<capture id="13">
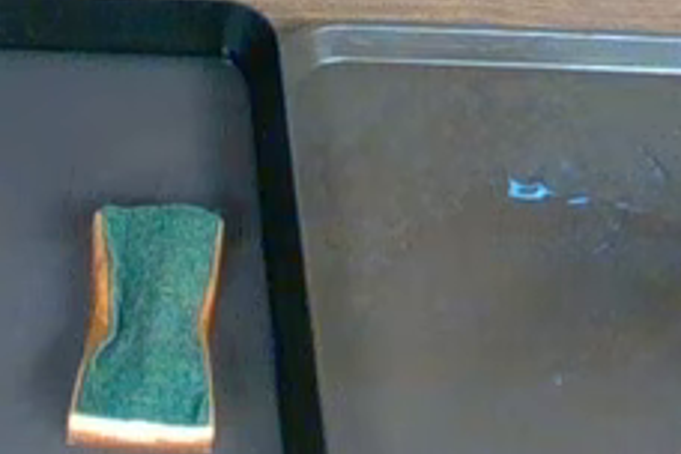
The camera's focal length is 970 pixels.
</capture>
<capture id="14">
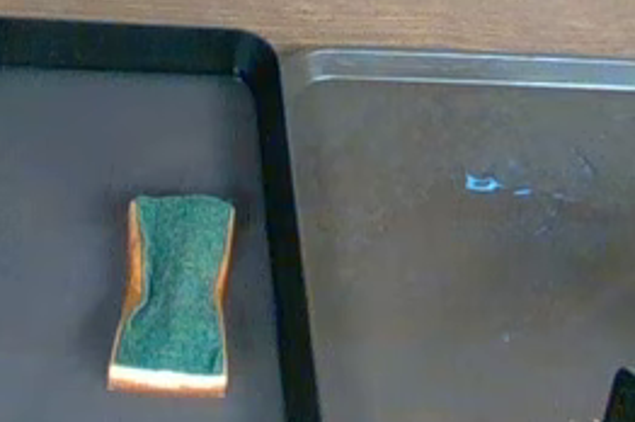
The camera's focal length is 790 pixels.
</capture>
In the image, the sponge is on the left.
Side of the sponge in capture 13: left.
